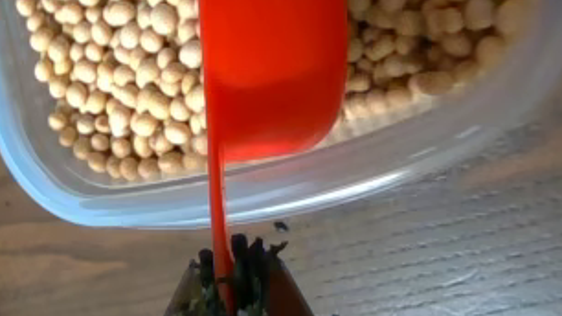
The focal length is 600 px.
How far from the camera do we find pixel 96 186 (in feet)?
0.549

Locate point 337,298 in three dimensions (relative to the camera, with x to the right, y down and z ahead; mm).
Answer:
(18, 47, 212)

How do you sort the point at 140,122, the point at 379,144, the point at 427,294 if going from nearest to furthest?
the point at 379,144
the point at 140,122
the point at 427,294

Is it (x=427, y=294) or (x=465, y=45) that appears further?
(x=427, y=294)

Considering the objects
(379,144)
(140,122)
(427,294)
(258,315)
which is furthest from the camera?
(427,294)

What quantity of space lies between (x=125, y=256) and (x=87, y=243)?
0.022 m

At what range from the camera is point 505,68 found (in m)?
0.114

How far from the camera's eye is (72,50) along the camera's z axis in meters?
0.175

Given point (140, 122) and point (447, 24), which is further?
point (140, 122)

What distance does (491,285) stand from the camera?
7.44 inches

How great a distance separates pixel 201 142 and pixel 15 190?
0.519 ft

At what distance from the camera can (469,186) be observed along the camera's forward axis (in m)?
0.187

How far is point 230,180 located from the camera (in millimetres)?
144

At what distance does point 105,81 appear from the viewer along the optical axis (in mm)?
172

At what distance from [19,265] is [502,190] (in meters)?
0.221

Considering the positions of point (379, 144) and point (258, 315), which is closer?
point (258, 315)

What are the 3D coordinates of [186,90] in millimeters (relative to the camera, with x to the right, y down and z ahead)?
(-26, -19, 163)

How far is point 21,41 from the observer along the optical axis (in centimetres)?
17.4

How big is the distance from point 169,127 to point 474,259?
10.0cm

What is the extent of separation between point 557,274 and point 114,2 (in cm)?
14.9

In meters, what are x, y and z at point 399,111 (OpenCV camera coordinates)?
(0.026, -0.011, 0.138)

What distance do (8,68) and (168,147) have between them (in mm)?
56

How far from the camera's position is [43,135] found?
17.2 cm
